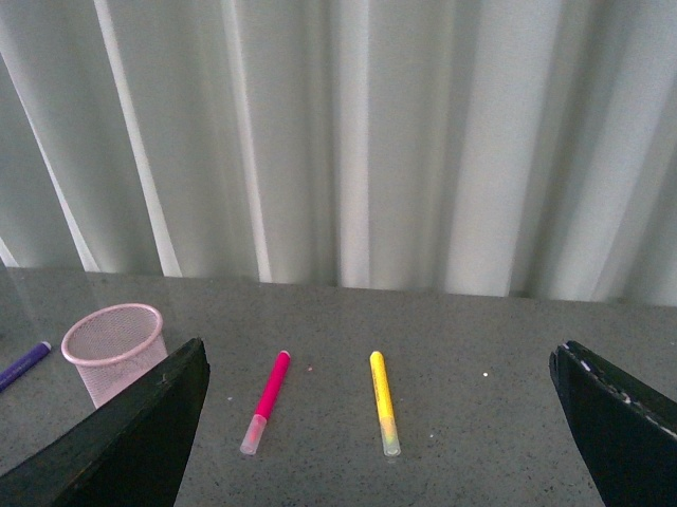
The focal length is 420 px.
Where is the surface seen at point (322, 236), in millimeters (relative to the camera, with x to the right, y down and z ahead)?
(-26, -36, 667)

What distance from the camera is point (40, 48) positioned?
0.540 metres

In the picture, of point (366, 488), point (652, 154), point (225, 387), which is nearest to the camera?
point (366, 488)

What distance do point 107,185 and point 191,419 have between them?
2.210ft

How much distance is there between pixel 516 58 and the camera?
1.562ft

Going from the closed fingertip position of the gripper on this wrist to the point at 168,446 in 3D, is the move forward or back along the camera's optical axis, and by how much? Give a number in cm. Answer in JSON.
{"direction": "back", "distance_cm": 1.8}

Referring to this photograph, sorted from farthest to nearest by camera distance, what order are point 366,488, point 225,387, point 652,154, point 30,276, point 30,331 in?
1. point 30,276
2. point 30,331
3. point 652,154
4. point 225,387
5. point 366,488

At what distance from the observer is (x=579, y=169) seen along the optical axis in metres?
0.556

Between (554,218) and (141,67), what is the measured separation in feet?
1.940

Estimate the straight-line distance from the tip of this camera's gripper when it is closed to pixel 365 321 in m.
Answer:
0.491

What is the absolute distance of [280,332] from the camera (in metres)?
0.567

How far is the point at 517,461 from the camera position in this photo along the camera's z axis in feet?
1.273

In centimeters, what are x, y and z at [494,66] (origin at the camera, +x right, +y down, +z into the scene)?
(18.2, -22.6, 48.9)

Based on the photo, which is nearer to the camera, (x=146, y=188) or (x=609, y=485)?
(x=609, y=485)

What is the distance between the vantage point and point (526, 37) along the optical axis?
1.518 ft

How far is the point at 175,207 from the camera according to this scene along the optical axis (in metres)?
0.627

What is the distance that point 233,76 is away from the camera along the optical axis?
1.716 ft

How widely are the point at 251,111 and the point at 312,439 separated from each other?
0.392 meters

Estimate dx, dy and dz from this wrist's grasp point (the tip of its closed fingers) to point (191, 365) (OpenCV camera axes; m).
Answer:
(-0.040, 0.001, -0.009)

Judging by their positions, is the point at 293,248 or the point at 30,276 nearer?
the point at 293,248

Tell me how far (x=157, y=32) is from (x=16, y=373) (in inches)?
17.51

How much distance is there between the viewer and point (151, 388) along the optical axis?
7.9cm

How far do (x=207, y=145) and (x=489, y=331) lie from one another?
477 millimetres

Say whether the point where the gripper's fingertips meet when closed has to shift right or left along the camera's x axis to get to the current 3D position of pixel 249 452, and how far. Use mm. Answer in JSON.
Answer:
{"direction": "left", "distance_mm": 93}

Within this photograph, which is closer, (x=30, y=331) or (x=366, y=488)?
(x=366, y=488)

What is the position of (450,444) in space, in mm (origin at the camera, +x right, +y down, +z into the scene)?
(108, 180, 405)

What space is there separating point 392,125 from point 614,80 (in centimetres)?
26.2
